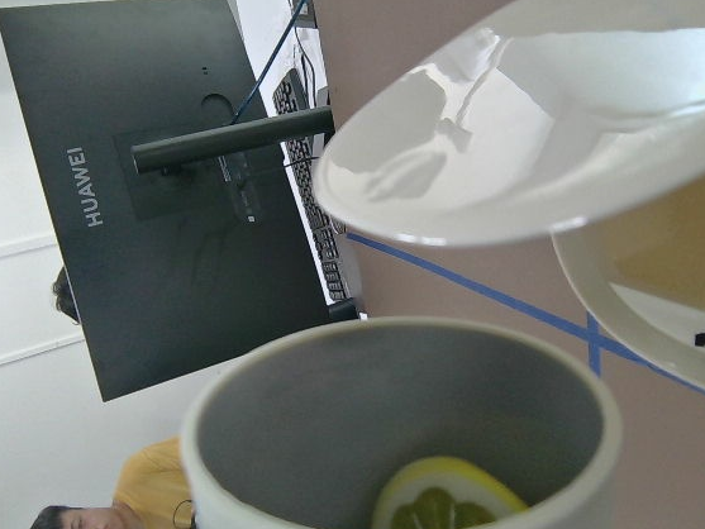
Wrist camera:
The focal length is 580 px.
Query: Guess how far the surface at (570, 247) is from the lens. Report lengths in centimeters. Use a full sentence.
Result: The camera sees the surface at (570, 247) at a depth of 21.0 cm.
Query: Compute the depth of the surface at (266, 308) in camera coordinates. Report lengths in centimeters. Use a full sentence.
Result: Relative to the camera, the surface at (266, 308) sits at a depth of 81.1 cm.
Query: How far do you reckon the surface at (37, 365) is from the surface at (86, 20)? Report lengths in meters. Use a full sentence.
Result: The distance of the surface at (37, 365) from the surface at (86, 20) is about 2.044 m.
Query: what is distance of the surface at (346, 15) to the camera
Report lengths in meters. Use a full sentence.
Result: The distance from the camera to the surface at (346, 15) is 0.609 m.
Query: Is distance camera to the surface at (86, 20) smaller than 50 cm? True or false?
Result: False.
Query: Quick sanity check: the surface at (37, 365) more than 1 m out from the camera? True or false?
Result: True.
